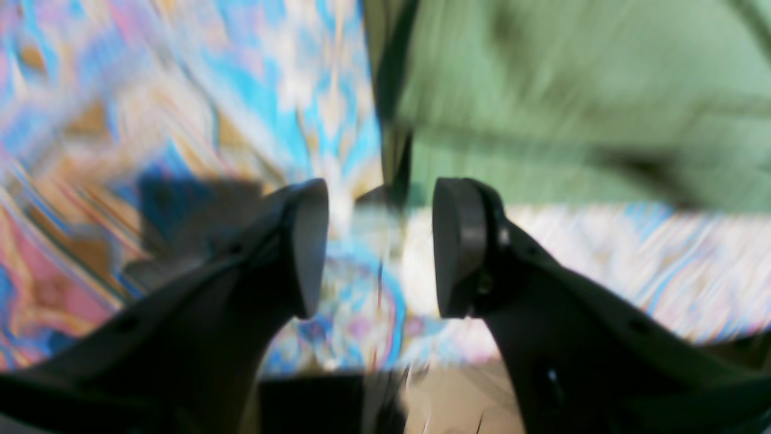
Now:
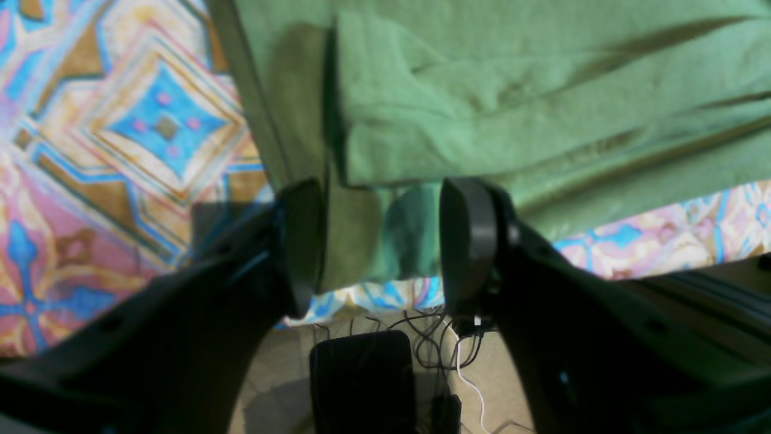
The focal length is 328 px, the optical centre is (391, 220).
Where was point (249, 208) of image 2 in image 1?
hidden
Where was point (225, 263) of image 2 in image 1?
on the gripper
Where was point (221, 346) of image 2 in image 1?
on the gripper
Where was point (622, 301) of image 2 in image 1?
on the gripper
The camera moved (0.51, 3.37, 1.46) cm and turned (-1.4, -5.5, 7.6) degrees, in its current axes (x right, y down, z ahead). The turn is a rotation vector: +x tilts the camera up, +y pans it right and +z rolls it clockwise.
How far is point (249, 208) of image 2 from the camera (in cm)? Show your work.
Match in image 1: hidden, so can't triangulate
Estimated depth ≈ 13.1 cm
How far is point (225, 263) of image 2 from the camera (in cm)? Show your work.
Match in image 1: it moves with the camera, so can't triangulate
Estimated depth ≈ 7.4 cm
